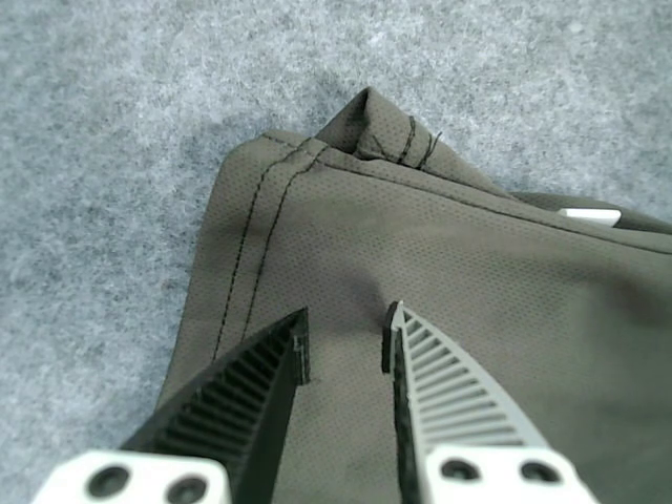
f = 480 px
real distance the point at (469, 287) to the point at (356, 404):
4.7 centimetres.
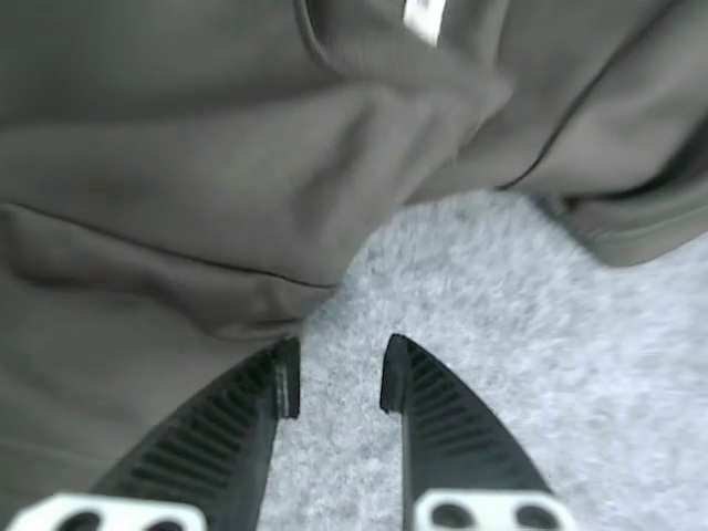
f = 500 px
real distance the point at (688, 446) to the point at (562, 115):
10.5 centimetres.
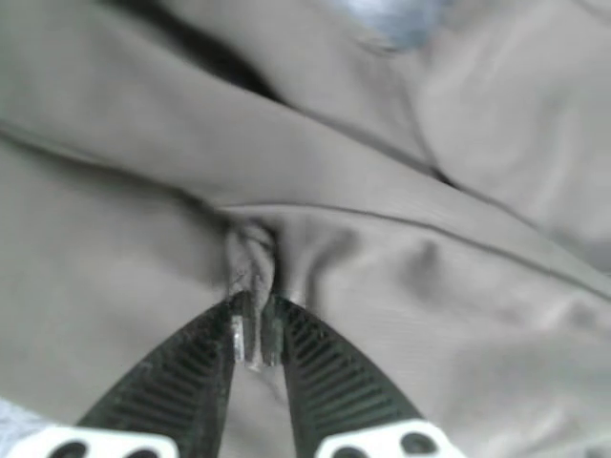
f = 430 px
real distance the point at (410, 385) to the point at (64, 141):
13.2 centimetres.
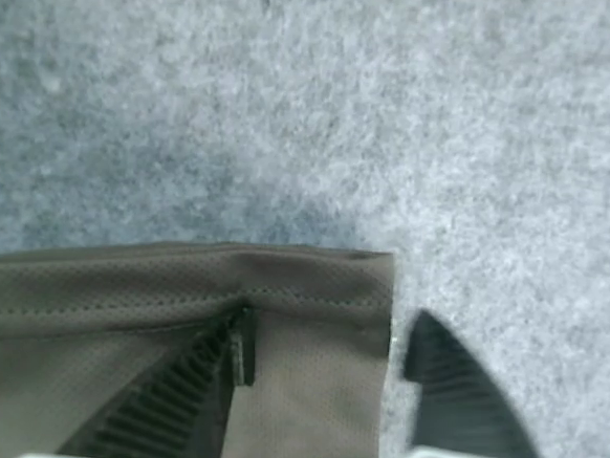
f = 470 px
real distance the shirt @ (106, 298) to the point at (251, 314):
3.6 centimetres.
